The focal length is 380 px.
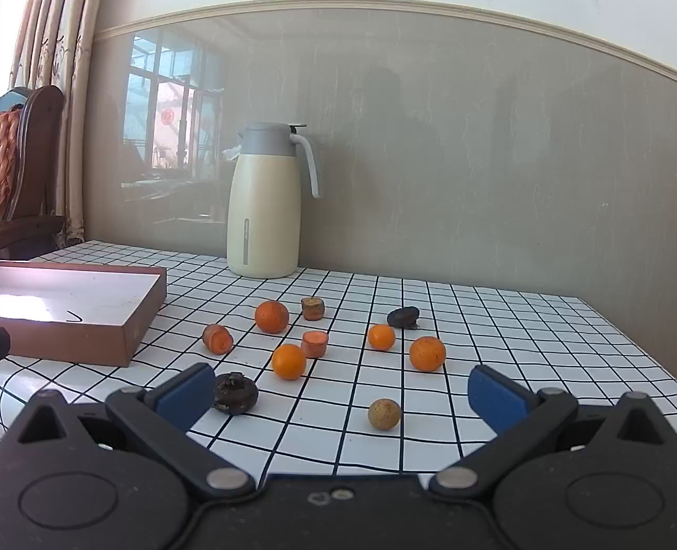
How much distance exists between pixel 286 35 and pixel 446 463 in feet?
2.585

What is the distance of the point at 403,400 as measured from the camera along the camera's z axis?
347 mm

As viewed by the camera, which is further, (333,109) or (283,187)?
(333,109)

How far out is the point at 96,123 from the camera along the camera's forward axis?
79.8 cm

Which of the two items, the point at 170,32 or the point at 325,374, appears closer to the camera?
the point at 325,374

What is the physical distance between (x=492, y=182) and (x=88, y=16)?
41.62 inches

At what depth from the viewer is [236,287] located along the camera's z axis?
61.9 cm

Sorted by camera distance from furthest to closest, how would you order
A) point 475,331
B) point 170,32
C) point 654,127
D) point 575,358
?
1. point 170,32
2. point 654,127
3. point 475,331
4. point 575,358

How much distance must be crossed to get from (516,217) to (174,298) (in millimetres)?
634

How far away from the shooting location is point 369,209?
749 mm

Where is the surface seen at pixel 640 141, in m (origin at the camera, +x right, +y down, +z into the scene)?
(0.649, -0.289, 0.615)

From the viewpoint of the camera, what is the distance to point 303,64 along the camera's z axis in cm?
70.0

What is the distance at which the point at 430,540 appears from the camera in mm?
44

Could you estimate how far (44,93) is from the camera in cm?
66.4

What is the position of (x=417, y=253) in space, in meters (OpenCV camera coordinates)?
(0.155, -0.042, 0.753)

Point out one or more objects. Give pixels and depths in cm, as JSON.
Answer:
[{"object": "yellowish-brown round fruit", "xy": [384, 413], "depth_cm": 29.0}]

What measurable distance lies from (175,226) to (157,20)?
1.692 ft

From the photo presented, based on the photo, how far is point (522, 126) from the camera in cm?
66.2
